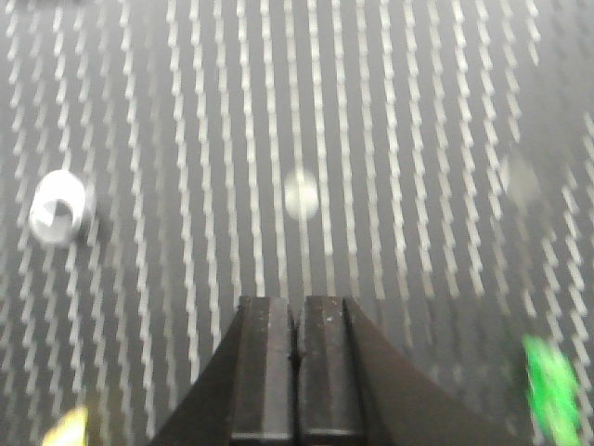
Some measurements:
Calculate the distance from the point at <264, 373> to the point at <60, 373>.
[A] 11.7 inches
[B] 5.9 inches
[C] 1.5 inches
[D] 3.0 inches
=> A
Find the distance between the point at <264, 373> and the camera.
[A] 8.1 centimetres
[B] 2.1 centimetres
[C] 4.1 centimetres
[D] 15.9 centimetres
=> A
